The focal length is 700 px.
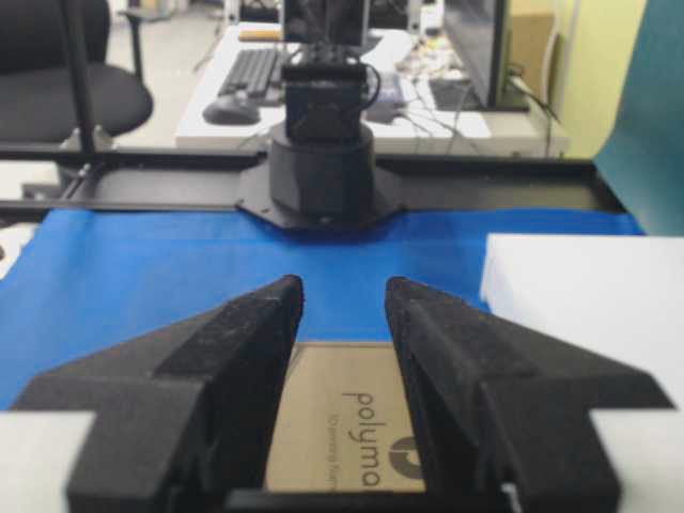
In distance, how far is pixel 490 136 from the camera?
1.004 m

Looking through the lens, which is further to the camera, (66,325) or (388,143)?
(388,143)

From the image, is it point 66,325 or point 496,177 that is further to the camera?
point 496,177

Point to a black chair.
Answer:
(64, 75)

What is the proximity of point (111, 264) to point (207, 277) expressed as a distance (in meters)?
0.089

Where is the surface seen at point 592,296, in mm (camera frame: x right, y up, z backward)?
(168, -20, -457)

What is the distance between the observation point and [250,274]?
0.593 m

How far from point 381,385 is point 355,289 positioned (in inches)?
5.94

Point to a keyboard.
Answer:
(251, 72)

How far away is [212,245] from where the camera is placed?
0.636 meters

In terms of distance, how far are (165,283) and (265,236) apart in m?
0.112

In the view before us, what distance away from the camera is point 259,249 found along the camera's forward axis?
629 mm

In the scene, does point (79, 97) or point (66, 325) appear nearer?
point (66, 325)

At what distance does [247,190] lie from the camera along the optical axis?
703 millimetres

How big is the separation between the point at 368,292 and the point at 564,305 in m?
0.174

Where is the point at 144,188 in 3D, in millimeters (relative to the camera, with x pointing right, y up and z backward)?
(-207, 84, -746)

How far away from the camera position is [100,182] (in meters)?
0.757

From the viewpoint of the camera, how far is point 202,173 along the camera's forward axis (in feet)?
2.575

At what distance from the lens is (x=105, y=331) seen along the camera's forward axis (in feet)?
1.723
